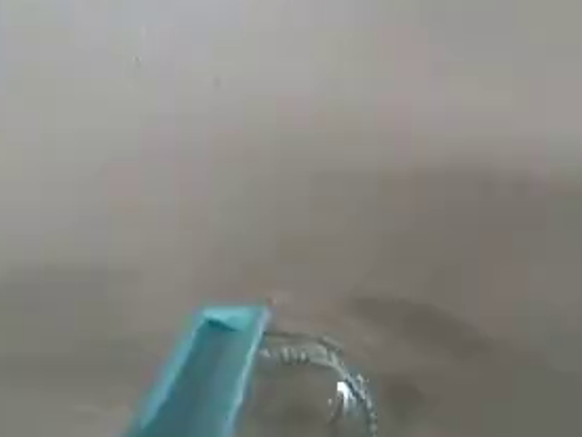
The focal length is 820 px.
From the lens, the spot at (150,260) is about 282 millimeters away.
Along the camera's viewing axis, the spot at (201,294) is 283 millimeters out.
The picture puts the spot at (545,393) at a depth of 277 millimeters.
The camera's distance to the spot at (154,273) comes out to 283 millimeters.
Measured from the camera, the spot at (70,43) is 271 millimeters away.
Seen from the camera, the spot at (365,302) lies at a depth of 277 millimeters.
